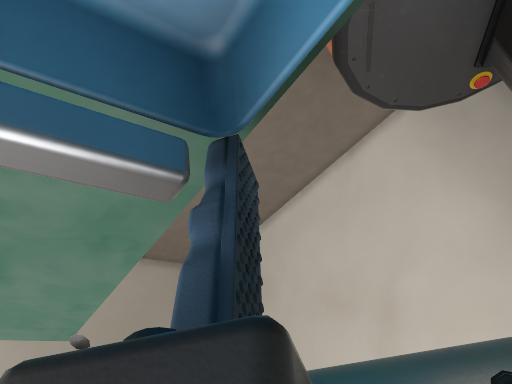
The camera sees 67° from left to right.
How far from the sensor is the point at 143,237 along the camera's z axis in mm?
236

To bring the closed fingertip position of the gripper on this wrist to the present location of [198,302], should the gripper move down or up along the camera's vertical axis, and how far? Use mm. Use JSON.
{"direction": "down", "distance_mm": 34}

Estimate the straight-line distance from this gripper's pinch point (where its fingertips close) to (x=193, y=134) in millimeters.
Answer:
43

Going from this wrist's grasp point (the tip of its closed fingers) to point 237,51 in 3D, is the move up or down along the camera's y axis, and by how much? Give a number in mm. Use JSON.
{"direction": "up", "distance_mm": 32}

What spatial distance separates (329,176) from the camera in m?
1.46

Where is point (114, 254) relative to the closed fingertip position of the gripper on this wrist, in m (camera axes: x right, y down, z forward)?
(-0.088, 0.052, 0.112)

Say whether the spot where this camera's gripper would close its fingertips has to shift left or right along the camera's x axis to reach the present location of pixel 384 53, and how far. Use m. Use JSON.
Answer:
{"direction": "right", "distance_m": 0.256}

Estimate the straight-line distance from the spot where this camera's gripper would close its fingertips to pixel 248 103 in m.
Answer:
0.03

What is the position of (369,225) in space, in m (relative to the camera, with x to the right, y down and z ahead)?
(0.364, 0.108, 1.251)

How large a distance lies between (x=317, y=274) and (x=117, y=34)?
135.5 cm

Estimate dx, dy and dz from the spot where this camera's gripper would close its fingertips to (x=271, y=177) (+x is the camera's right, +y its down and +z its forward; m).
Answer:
(0.061, -0.043, 1.340)

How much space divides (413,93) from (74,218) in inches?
32.87

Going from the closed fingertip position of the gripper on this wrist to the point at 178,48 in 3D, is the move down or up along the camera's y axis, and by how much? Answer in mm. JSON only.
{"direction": "up", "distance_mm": 34}

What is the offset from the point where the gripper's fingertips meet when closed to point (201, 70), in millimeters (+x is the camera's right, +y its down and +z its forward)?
(-16, -27, -10)

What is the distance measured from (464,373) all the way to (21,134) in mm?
86

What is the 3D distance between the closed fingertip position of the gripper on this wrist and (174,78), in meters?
0.04

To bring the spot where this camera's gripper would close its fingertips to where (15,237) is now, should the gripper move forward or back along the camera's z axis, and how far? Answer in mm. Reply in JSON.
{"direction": "forward", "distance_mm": 79}

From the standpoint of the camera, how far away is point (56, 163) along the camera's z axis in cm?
8.6

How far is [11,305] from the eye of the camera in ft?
0.95

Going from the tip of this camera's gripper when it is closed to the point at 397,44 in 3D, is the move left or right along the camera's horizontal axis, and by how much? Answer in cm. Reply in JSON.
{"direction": "right", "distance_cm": 27.6}
